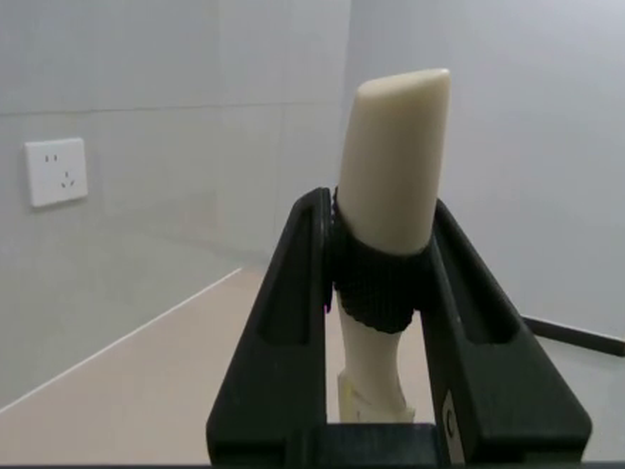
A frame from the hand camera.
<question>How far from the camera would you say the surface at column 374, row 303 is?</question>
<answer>Looks like 0.098 m.</answer>
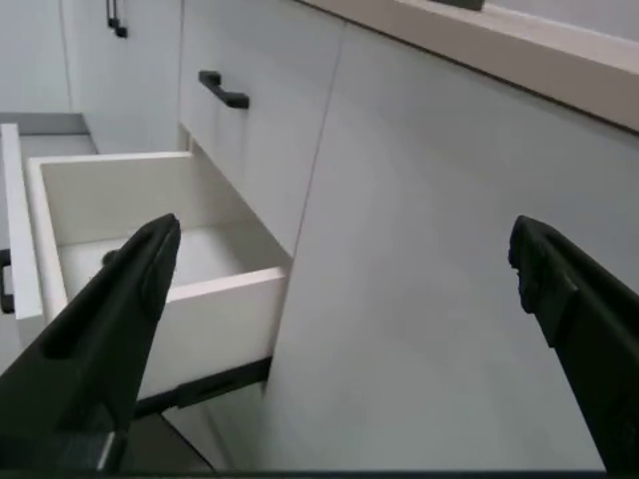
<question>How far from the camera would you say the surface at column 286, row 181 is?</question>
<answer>Looks like 0.411 m.</answer>
